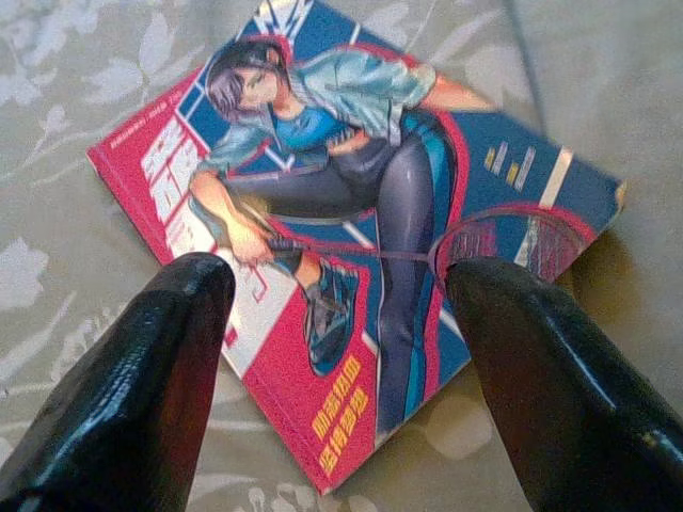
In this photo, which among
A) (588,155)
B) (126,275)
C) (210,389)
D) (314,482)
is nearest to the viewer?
(210,389)

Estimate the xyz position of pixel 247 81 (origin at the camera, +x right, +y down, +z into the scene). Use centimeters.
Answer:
(-4.5, -8.5, 21.0)

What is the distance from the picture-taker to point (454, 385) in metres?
0.143

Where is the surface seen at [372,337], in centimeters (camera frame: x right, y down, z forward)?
(1.2, 2.9, 14.7)

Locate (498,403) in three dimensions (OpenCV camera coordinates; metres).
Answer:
(0.033, 0.031, 0.085)

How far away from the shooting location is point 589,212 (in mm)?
139

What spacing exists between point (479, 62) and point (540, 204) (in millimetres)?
79

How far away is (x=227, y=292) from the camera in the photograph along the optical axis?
10.0cm

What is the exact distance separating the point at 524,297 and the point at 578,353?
0.044ft

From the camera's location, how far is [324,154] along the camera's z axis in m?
0.180

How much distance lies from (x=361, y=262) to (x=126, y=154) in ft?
0.448

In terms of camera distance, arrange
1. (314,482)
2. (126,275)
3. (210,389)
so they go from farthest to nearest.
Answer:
1. (126,275)
2. (314,482)
3. (210,389)

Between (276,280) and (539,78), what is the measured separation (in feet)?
0.455

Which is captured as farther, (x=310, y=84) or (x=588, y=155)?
(x=310, y=84)

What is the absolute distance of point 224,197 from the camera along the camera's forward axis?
18.7cm

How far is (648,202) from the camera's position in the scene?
15.0 cm

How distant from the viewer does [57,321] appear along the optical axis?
7.67 inches

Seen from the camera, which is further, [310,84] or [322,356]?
[310,84]

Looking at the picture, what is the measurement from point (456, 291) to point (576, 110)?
11.8 centimetres

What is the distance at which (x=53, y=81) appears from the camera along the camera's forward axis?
0.262 meters

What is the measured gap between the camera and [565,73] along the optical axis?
177 mm

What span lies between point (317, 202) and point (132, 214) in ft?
0.294

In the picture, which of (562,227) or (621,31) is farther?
(621,31)
